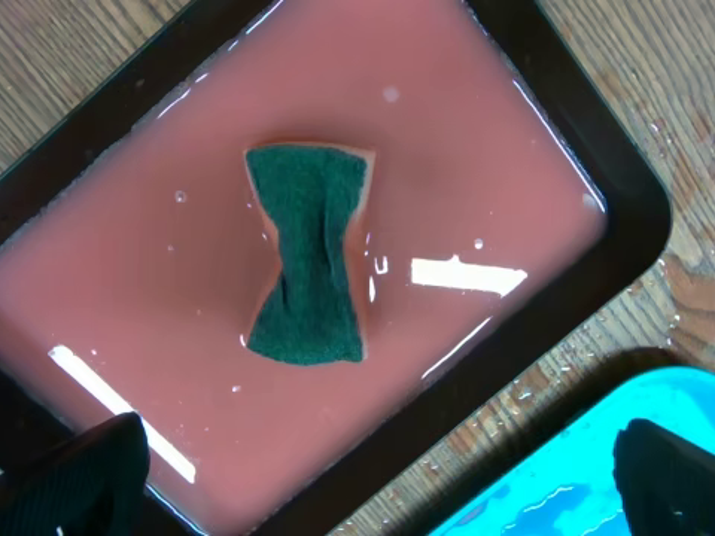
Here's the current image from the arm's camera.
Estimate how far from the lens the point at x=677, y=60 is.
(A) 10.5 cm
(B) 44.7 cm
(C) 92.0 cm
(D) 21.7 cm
(D) 21.7 cm

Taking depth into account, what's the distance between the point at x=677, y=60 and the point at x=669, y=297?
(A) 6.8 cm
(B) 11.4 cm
(B) 11.4 cm

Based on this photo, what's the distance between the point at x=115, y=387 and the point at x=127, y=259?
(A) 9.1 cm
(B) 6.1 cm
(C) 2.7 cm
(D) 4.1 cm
(B) 6.1 cm

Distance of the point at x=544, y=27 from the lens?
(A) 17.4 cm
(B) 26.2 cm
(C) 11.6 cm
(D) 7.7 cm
(A) 17.4 cm

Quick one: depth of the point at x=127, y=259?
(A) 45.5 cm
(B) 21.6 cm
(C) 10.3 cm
(B) 21.6 cm

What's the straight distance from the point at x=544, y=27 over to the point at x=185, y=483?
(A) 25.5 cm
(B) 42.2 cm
(A) 25.5 cm

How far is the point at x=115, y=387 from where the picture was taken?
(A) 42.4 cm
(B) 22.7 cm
(B) 22.7 cm

